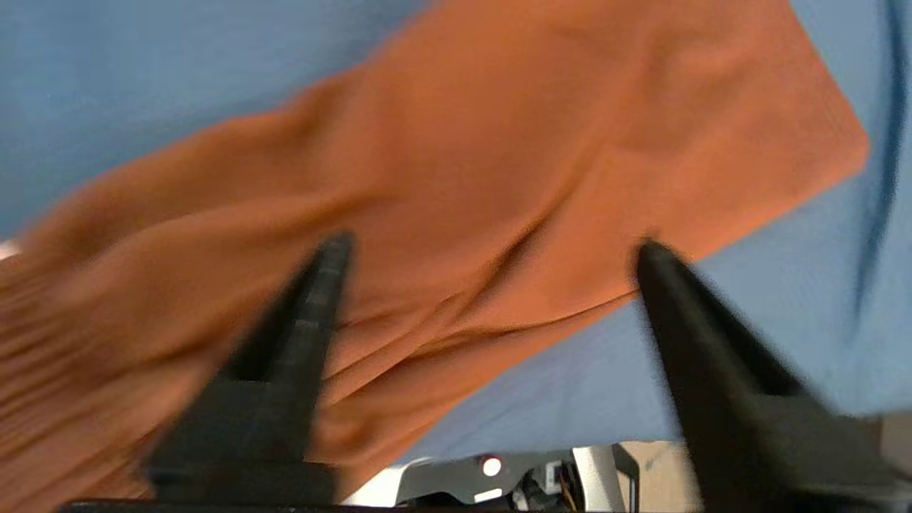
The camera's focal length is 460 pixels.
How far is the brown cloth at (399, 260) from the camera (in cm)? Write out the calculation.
Physical size ≈ 16.6 cm
Endpoints: (312, 89), (469, 395)
Size in the image = √((469 - 312)² + (395 - 89)²) = 344 px
Depth = focal length · physical size / size in the image = 460 · 16.6 / 344 = 22.2 cm
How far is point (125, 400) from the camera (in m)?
0.200
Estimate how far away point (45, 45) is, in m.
0.177
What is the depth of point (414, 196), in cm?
22.3
